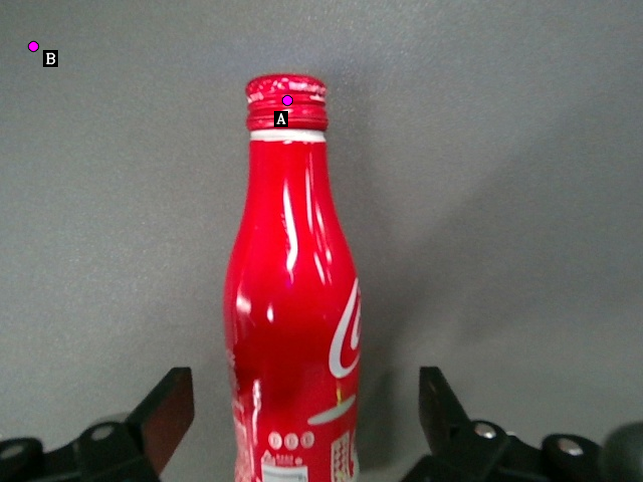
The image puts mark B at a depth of 16.0 cm.
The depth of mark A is 12.4 cm.
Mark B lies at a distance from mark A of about 12.1 cm.
